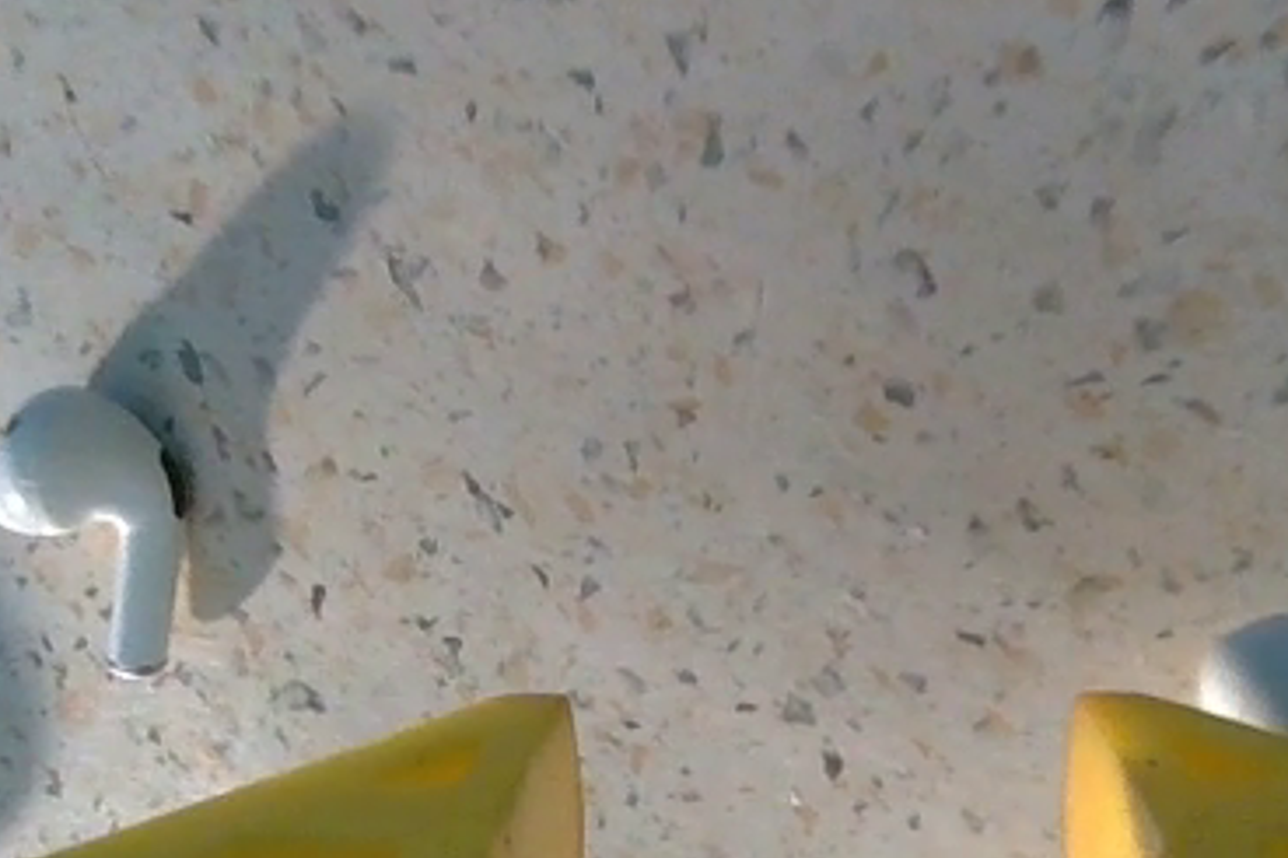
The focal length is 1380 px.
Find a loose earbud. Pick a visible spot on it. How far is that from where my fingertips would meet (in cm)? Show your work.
Where the fingertips would meet: at (820, 765), depth ≈ 9.3 cm
Loose earbud: at (85, 488), depth ≈ 14.3 cm
Ahead = object depth − fingertip depth = 14.3 − 9.3 = 5.0 cm
Right of the fingertips ≈ -7.6 cm
Down from the fingertips ≈ -1.0 cm
Distance = √(ahead² + right² + down²) = √(5.0² + (-7.6)² + (-1.0)²) = 9.2 cm
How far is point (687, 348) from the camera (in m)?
0.126
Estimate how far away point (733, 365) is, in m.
0.124
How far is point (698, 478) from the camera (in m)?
0.127
